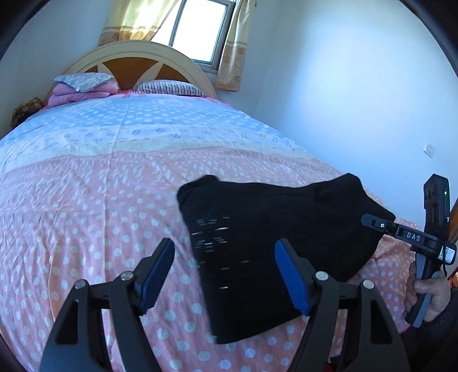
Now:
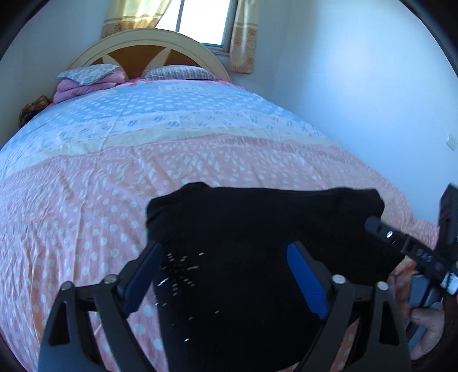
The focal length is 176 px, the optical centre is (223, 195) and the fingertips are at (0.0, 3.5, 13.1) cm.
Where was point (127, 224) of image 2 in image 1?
[156, 212]
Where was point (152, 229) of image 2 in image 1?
[184, 211]
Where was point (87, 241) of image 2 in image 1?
[116, 227]
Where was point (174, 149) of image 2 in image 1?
[182, 157]
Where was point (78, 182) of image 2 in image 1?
[94, 179]
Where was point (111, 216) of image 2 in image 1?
[138, 206]
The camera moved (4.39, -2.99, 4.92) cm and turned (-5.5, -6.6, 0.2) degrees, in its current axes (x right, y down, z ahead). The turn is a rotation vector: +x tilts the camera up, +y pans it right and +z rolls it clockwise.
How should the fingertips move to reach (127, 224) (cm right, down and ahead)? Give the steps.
Same point in image 1: (156, 212)
Lens distortion: too large to triangulate
Depth ≈ 16.8 cm
Right of the camera ≈ -10.4 cm
Down from the camera ≈ 3.1 cm
From the fingertips = (right, down, depth) - fingertips = (-10.4, 3.1, 16.8) - (0.0, 3.5, 13.1) = (-10.4, -0.4, 3.7) cm
Would the fingertips close on that exact spot? no
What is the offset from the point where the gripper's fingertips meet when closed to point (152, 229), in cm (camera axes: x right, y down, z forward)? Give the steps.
Same point in image 1: (184, 211)
Lens distortion: too large to triangulate
Depth ≈ 14.3 cm
Right of the camera ≈ -6.3 cm
Down from the camera ≈ 3.0 cm
From the fingertips = (right, down, depth) - fingertips = (-6.3, 3.0, 14.3) - (0.0, 3.5, 13.1) = (-6.3, -0.5, 1.2) cm
Would the fingertips close on that exact spot? no
